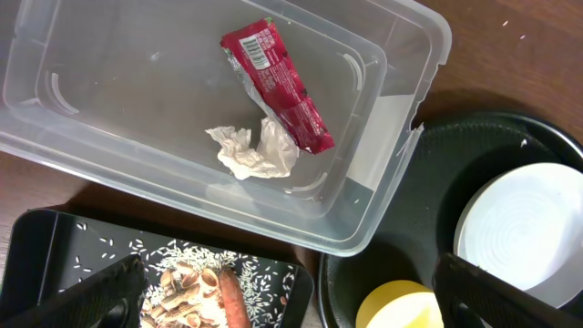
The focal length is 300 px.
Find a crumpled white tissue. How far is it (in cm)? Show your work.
Pixel: (256, 150)
Opposite edges: (218, 159), (295, 143)
Size in the image = √((295 - 218)² + (159 - 143)²) = 79 px
Actual size ≈ 7.4 cm
Distance from the camera = focal length · actual size / size in the image = 300 · 7.4 / 79 = 28.1 cm
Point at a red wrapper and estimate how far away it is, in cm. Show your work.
Pixel: (278, 87)
Opposite edges: (244, 28), (306, 151)
Size in the image = √((306 - 244)² + (151 - 28)²) = 138 px
Actual size ≈ 12.8 cm
Distance from the camera = focal length · actual size / size in the image = 300 · 12.8 / 138 = 27.8 cm
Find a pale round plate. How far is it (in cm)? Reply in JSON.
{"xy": [528, 229], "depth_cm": 35.4}
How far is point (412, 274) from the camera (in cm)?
34.7
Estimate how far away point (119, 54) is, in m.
0.27
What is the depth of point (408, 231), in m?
0.34
